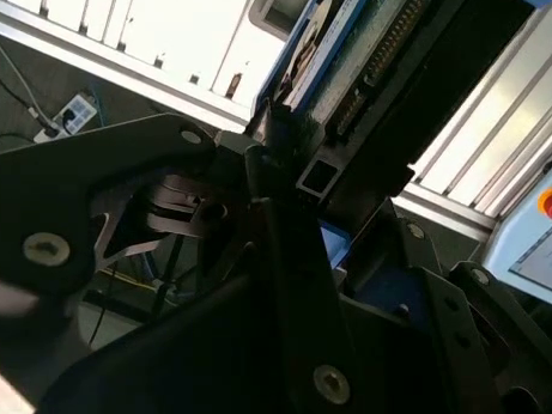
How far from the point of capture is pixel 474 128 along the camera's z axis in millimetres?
515

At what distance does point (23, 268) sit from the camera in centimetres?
6.5

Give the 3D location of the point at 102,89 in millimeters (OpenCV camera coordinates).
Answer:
(-513, -349, 1396)

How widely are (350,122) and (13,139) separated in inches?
64.68

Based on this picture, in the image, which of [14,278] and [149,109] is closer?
[14,278]

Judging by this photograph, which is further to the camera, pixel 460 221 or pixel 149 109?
pixel 149 109

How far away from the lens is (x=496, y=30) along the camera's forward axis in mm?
96

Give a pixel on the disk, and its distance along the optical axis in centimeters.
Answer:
(384, 30), 10.5 centimeters

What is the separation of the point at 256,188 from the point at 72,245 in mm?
42

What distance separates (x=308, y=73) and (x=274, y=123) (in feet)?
0.075

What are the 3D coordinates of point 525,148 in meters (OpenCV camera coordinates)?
(0.282, -0.066, 0.527)

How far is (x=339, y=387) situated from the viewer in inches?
2.65

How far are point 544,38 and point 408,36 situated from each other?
447mm

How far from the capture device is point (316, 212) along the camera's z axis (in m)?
0.121

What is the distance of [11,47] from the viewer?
1340 mm

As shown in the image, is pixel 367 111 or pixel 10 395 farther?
pixel 367 111

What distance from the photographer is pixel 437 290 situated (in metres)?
0.098

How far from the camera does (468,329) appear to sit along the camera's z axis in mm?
91
